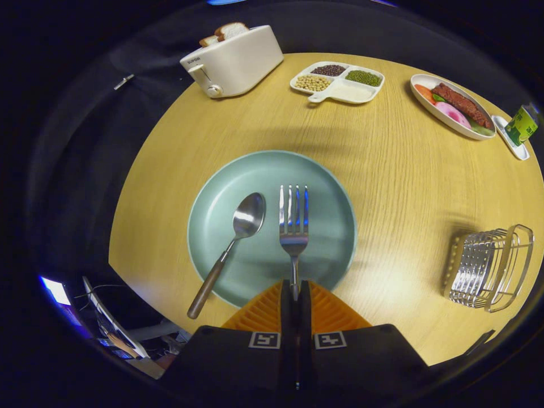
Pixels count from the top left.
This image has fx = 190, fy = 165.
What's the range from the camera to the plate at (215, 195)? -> Around 24.0 centimeters
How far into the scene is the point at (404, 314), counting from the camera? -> Around 13.6 centimeters
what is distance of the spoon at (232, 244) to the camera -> Around 21.6 centimeters
